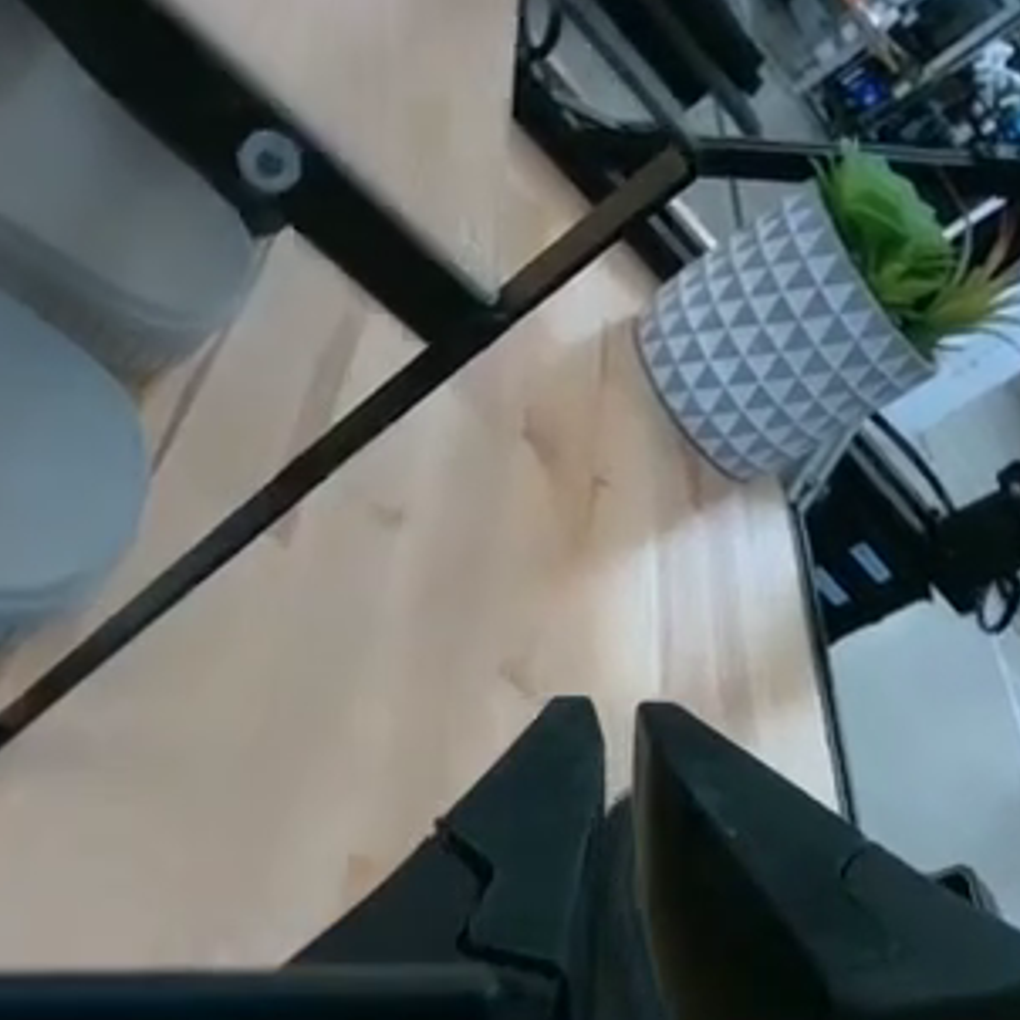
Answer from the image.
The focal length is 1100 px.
Is the left half of the image free of the green plant?
1) yes 2) no
1
A gripper sweeps horizontally across the image from the left edge to the right edge. Which does it pass first, the green plant or the white faceted planter?
1) the green plant 2) the white faceted planter
2
